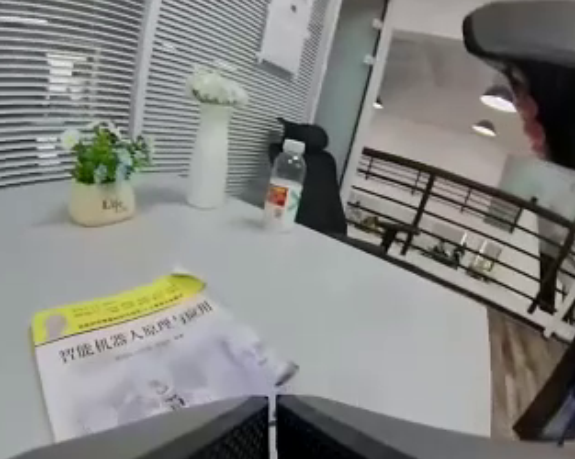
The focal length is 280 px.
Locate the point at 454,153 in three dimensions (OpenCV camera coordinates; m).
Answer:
(2.501, -1.176, 3.807)

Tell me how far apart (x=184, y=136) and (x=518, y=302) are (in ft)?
10.806

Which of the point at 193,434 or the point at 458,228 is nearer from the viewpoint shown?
the point at 193,434

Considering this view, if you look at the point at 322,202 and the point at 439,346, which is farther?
the point at 322,202

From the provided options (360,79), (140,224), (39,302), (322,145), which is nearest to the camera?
(39,302)

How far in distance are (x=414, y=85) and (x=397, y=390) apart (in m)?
4.551

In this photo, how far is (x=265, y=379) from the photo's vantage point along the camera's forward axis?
0.216m

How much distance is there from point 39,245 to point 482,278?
132.29 inches

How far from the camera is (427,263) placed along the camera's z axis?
9.335 feet

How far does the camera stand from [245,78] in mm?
1165

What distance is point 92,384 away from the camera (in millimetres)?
164

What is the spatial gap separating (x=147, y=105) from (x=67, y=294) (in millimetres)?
792

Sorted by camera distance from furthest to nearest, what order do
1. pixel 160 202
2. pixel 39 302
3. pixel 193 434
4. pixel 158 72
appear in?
pixel 158 72 → pixel 160 202 → pixel 39 302 → pixel 193 434

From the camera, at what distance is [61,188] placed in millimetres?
611

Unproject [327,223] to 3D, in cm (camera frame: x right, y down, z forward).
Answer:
(21.3, -3.5, 145.6)

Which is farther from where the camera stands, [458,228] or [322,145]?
[458,228]

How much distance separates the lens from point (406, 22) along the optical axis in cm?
222.8

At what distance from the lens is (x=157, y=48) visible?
2.579ft

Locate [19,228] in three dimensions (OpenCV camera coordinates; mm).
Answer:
(-473, -13, 371)

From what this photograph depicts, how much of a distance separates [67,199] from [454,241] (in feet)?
10.834

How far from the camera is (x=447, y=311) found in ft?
1.360

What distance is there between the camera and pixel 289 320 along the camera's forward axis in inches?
12.49

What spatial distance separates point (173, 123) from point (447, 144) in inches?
162.57
